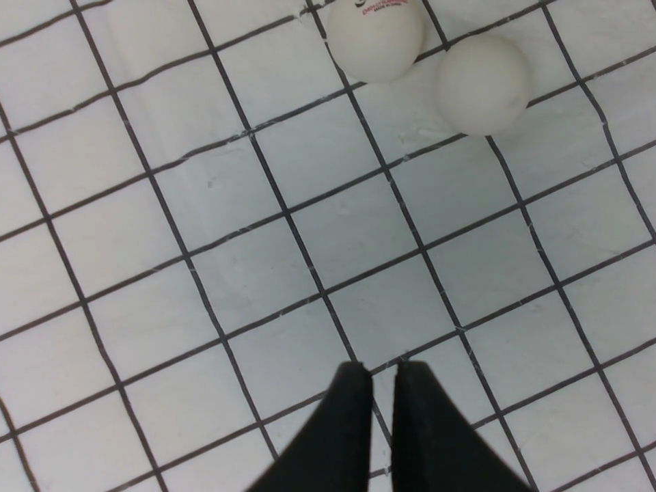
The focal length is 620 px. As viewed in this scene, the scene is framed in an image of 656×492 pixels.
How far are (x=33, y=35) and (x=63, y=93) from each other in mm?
29

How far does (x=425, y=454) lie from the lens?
0.264ft

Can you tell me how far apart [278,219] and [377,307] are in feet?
0.188

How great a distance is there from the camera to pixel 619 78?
0.878 feet

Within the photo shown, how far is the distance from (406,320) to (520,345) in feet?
0.164

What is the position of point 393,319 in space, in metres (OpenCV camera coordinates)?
(0.028, 0.032, 0.263)

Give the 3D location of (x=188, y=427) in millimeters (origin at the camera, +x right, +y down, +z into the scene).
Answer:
(-58, 76, 263)

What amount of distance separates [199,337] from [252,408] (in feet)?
0.123

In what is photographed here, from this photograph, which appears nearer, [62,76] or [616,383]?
[616,383]

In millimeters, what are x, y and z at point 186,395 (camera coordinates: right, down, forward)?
(-59, 63, 264)

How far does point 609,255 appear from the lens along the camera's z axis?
262 millimetres

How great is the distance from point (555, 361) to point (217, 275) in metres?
0.150

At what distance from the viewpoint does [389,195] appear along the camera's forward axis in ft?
0.878

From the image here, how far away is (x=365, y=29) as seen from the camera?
9.43 inches

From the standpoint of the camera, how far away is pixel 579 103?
267 mm

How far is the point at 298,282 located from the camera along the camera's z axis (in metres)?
0.266

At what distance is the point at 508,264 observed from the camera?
26.3 centimetres

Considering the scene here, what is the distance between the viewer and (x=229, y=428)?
0.262 m

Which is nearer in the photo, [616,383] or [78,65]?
[616,383]

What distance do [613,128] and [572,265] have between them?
2.51 inches
